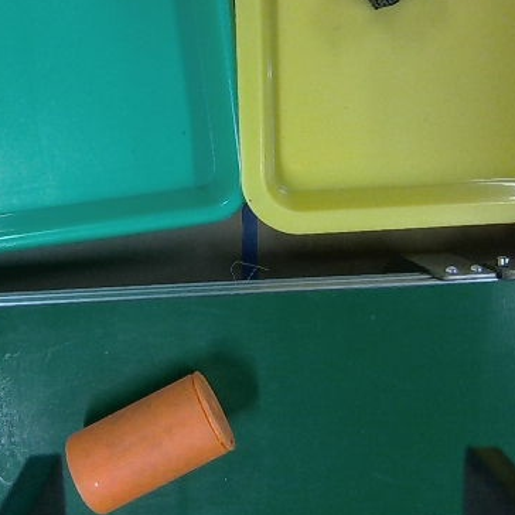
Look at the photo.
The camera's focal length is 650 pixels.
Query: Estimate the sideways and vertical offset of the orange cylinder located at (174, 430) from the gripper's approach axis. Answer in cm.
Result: left by 3.2 / down by 6.6
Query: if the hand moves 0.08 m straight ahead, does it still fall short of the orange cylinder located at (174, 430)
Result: Yes
